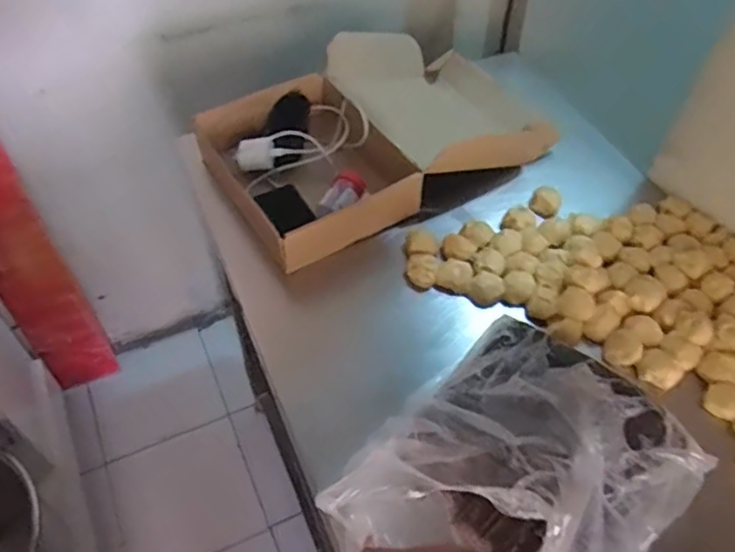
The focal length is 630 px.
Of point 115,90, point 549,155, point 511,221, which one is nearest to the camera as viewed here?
point 511,221

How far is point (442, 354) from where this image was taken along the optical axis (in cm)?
71.7

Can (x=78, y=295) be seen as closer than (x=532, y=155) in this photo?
No

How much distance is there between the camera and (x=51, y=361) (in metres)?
1.49

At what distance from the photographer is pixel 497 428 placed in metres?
0.59

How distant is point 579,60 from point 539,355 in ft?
2.64

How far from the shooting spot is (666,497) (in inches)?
22.64

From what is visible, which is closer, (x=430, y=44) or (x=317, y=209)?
(x=317, y=209)

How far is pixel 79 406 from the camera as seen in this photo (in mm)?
1604

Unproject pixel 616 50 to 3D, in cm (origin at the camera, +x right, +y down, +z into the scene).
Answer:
(46.1, -41.7, 117.2)

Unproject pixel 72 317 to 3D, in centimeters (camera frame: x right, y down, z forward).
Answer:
(-67.4, 9.5, 144.6)

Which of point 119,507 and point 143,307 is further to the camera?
point 143,307

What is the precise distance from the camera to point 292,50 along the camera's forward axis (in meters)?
1.28

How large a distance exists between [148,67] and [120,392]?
85.3cm

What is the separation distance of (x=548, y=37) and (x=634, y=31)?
167 mm

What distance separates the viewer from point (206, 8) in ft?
3.81

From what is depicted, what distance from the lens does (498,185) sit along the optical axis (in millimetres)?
893

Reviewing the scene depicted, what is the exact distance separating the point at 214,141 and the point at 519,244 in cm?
44.8

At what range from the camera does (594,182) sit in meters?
0.95

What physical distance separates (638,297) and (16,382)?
3.339ft

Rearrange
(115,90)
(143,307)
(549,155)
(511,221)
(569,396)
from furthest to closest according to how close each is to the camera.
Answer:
(143,307) > (115,90) > (549,155) > (511,221) > (569,396)

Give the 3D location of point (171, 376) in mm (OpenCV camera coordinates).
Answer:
(-519, 265, 1678)

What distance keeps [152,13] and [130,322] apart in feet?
2.49
